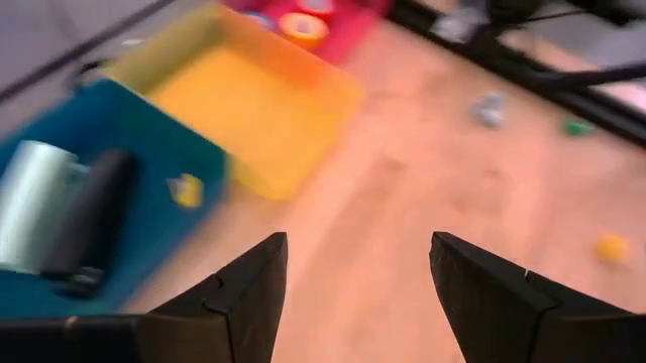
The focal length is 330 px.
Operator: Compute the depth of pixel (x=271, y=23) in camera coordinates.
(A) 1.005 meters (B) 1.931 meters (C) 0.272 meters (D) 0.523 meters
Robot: D
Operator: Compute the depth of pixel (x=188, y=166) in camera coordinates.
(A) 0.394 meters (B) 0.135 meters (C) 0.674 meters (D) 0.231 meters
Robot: A
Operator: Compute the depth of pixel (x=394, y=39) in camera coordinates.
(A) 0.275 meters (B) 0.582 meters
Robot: B
